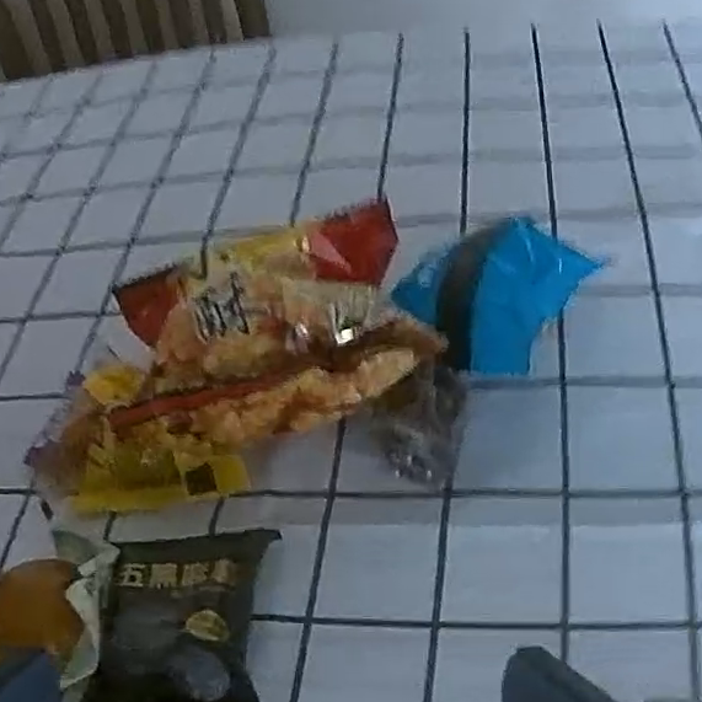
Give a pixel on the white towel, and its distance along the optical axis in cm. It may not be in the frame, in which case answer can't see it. can't see it
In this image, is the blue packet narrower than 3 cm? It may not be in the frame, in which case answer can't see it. No.
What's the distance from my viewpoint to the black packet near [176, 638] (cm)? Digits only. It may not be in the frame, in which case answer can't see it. 24
